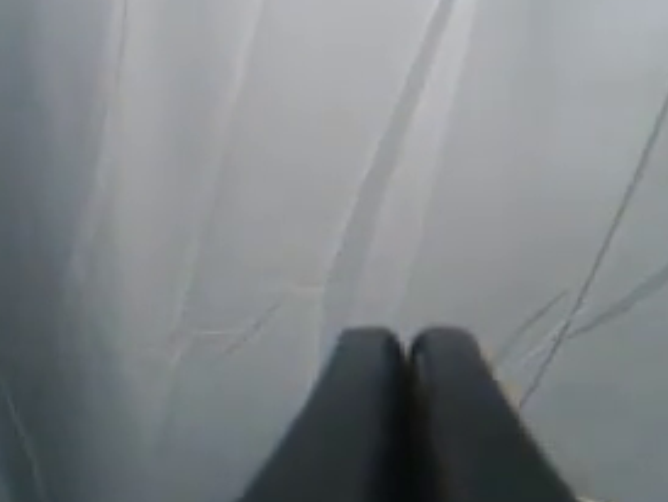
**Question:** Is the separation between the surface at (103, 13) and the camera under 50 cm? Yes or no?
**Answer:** No.

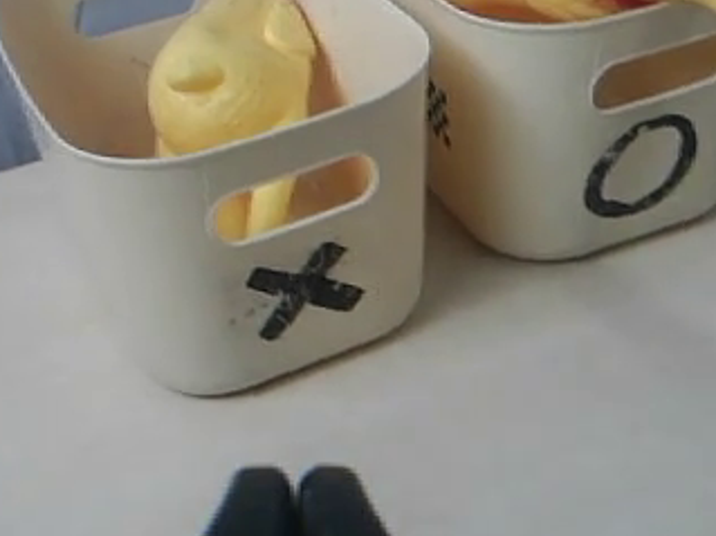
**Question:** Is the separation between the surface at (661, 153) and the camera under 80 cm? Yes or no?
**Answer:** Yes.

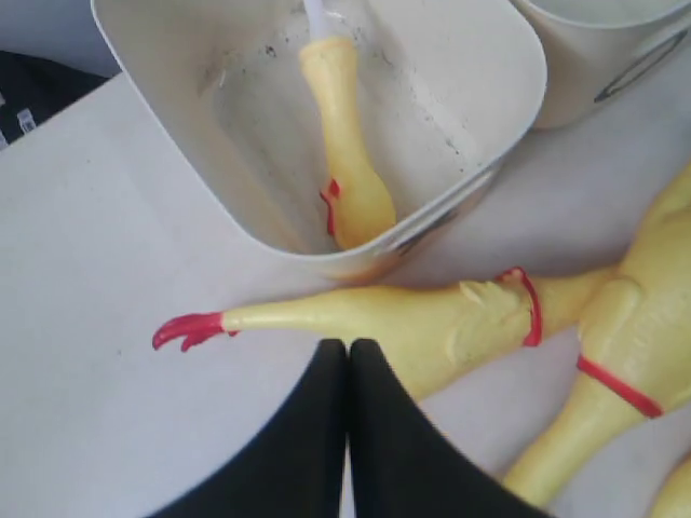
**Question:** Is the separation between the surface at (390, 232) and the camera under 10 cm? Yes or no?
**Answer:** No.

